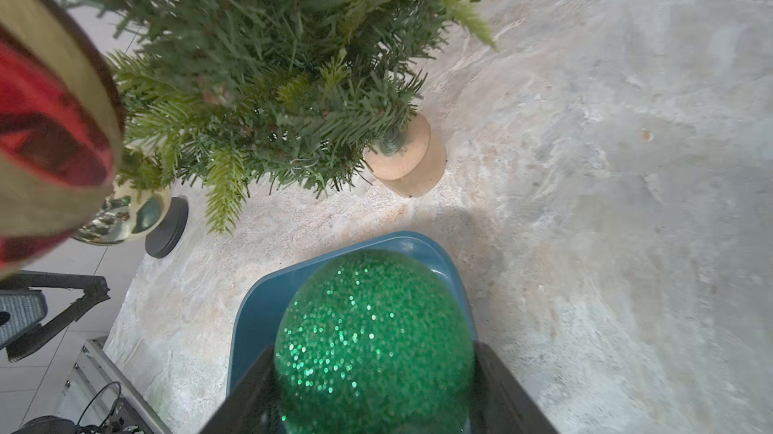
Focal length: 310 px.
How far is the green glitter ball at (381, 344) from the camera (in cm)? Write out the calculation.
True size ≈ 5.5 cm
Endpoints: (275, 344), (472, 344)
Size in pixels = 472 − 275 = 197 px
Distance from the camera = focal length × true size ÷ size in pixels = 310 × 5.5 ÷ 197 = 8.7 cm
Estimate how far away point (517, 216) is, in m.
0.28
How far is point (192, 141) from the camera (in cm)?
16.3
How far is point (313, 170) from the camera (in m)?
0.16
